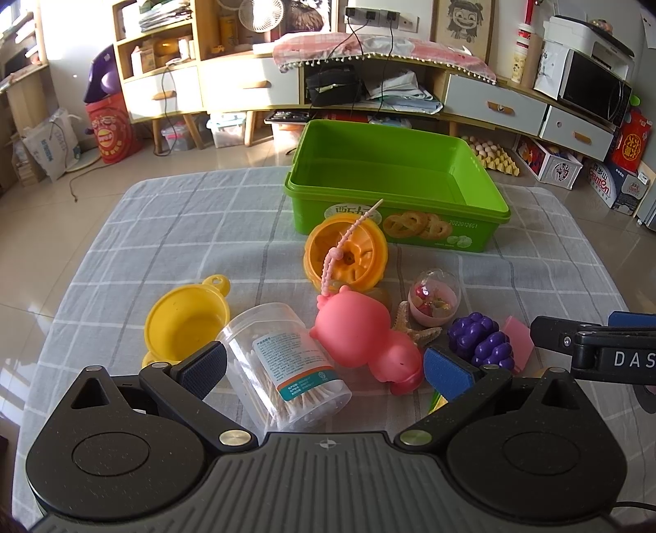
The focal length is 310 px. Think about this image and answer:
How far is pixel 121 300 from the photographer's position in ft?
0.936

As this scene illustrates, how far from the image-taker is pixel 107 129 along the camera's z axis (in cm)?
106.4

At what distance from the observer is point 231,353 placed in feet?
0.647

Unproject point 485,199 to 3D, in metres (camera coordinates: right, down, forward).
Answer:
(0.204, -0.100, 0.350)

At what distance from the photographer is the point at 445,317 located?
254mm

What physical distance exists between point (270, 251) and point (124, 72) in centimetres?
126.5

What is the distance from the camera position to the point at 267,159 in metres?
1.138

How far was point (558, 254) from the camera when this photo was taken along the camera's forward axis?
14.00 inches

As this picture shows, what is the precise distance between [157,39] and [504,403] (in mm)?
1556

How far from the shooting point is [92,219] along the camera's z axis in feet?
2.991

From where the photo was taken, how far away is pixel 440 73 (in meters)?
0.949

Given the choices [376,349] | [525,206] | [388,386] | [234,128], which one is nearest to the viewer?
[376,349]

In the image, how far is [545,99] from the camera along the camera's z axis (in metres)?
0.883

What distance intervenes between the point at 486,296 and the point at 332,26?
1.293 metres

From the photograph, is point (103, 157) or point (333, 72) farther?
point (103, 157)

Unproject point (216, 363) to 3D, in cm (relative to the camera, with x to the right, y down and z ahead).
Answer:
(-5.0, 3.9, 12.8)

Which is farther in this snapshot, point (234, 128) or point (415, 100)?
point (234, 128)

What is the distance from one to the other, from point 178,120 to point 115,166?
42.6cm

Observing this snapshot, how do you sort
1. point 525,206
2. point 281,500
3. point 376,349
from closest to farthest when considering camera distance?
1. point 281,500
2. point 376,349
3. point 525,206

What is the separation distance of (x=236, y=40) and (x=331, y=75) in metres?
0.503

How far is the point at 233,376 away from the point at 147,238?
0.837ft

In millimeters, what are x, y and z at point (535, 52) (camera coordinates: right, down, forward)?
(935, -1007, 846)
